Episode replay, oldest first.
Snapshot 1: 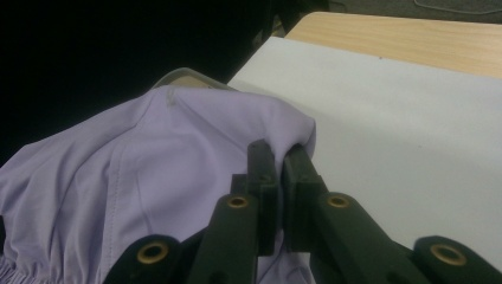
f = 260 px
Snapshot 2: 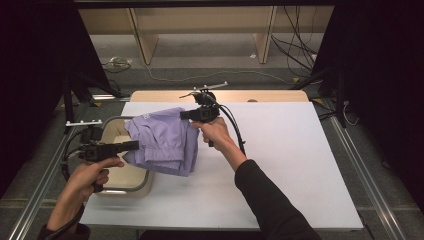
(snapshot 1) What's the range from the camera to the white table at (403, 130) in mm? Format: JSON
{"result_mm": 258}
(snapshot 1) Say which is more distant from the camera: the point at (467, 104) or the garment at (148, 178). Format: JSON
{"result": "point at (467, 104)"}
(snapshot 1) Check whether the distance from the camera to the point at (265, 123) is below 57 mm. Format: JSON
{"result": false}
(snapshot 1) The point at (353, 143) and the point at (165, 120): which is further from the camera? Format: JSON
{"result": "point at (353, 143)"}
